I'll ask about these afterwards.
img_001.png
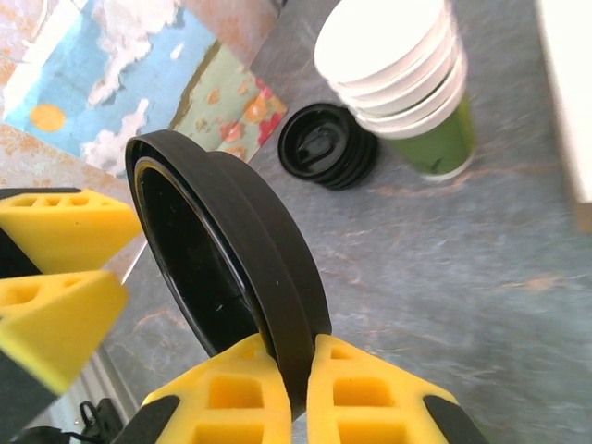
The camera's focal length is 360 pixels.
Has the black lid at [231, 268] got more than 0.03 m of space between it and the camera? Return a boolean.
True

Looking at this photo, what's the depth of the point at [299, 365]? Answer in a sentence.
That's 0.076 m.

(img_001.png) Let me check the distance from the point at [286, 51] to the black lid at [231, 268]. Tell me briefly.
About 0.603 m, straight-line.

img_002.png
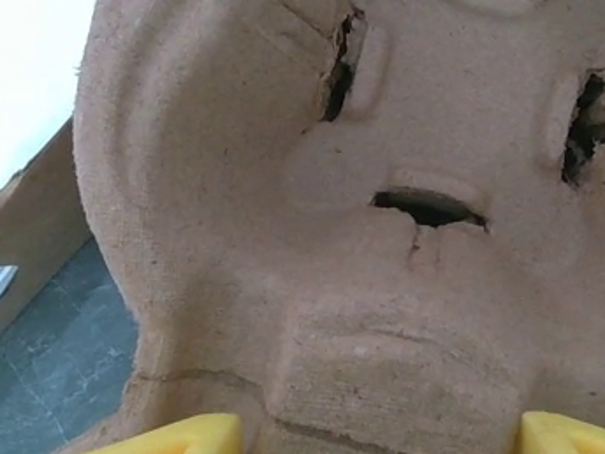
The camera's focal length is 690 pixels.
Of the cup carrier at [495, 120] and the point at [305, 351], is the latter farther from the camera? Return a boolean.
False

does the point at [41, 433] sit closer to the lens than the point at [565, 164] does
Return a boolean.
False

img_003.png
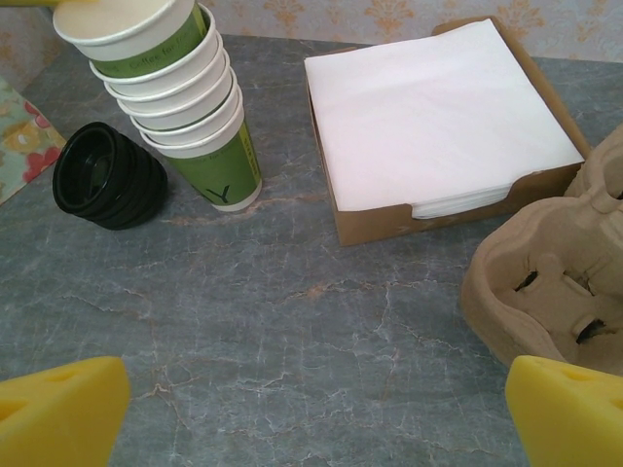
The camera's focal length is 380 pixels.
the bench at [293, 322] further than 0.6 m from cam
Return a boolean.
False

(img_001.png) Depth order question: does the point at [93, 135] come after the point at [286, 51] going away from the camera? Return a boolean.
False

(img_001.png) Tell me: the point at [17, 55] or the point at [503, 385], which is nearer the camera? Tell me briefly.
the point at [503, 385]

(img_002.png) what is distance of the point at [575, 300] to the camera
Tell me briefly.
Somewhere near 0.106 m.

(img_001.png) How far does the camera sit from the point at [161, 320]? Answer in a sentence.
The depth is 0.525 m.

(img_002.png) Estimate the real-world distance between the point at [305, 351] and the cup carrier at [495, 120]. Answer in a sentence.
That's roughly 0.060 m.

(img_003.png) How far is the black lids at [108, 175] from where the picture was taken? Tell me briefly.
Roughly 0.337 m from the viewpoint.

